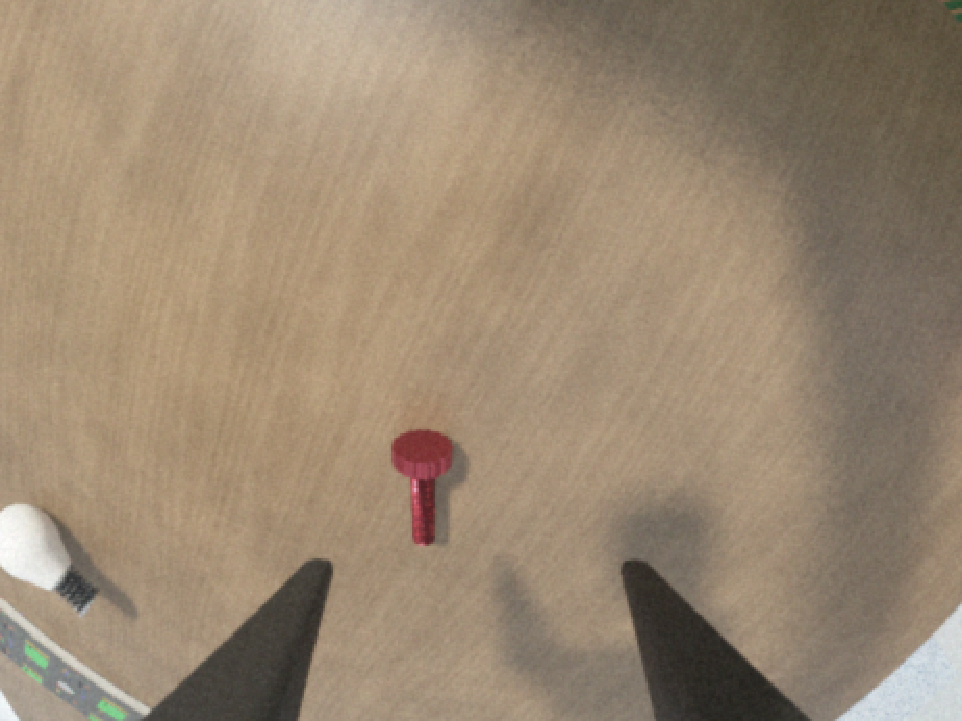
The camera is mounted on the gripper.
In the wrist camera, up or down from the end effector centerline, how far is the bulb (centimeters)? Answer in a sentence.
The TCP, moving up or down in the tool frame to center on the bulb, needs to go 12.2 cm down.
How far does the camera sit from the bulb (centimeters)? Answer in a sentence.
The bulb has a depth from the camera of 19.9 cm.
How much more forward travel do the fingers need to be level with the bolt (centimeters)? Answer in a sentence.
The axial distance from the jaws to the bolt is 8.3 cm.
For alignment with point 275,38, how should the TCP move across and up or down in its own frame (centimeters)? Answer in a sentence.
Lining the jaws up with point 275,38 requires a translation of 7.2 cm left and 12.0 cm up.
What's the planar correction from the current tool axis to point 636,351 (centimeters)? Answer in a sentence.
Lining the jaws up with point 636,351 requires a translation of 6.2 cm right and 0.2 cm up.
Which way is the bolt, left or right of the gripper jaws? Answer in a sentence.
In the photo, the bolt is found to the left of the gripper.
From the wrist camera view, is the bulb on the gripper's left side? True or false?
True.
